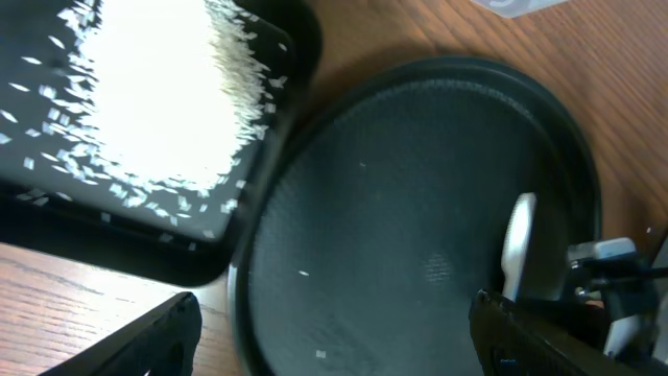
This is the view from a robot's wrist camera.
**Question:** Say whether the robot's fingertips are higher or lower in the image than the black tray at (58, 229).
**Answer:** lower

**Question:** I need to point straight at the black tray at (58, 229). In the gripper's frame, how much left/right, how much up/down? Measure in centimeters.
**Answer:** left: 17.1cm, down: 4.1cm

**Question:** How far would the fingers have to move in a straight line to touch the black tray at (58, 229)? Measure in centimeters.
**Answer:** 20.4cm

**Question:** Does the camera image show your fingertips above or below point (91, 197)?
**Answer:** below

